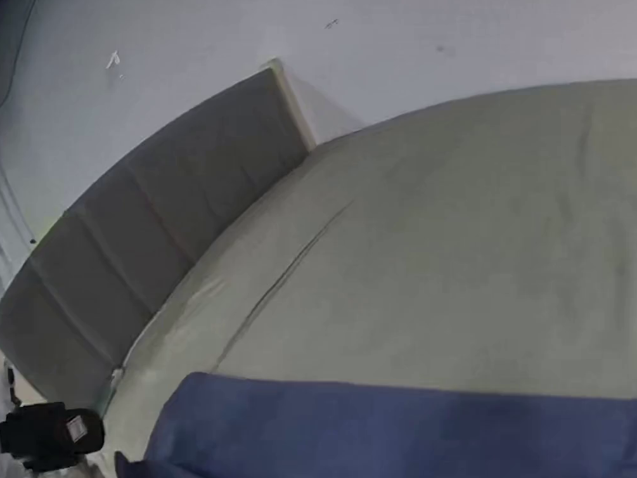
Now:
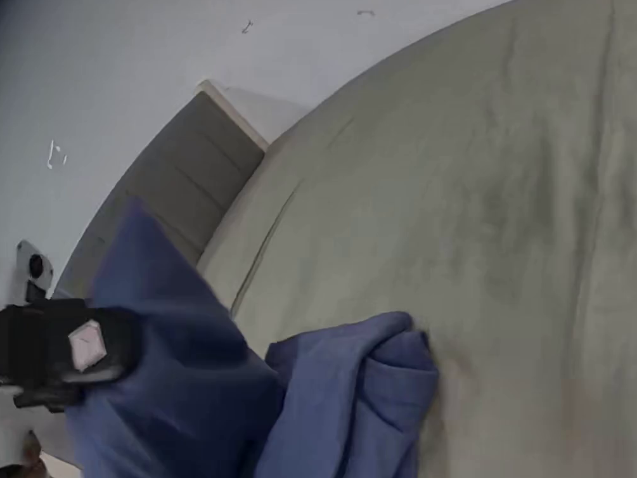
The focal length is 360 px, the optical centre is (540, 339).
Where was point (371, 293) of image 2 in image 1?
[426, 357]
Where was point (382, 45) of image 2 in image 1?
[452, 87]
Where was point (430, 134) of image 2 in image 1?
[501, 205]
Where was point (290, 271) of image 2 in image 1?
[328, 296]
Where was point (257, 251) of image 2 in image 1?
[290, 259]
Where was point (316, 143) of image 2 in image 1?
[370, 166]
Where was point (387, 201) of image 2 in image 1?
[450, 263]
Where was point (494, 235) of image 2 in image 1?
[566, 339]
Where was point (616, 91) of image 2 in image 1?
out of view
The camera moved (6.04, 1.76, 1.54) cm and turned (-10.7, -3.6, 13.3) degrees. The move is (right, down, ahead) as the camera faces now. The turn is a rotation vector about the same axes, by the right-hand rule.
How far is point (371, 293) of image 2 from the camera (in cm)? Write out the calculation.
In image 1: (426, 357)
Lens distortion: too large to triangulate
Estimated depth ≈ 26.2 cm
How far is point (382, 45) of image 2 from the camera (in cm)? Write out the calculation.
In image 1: (452, 87)
Lens distortion: too large to triangulate
Estimated depth ≈ 74.5 cm
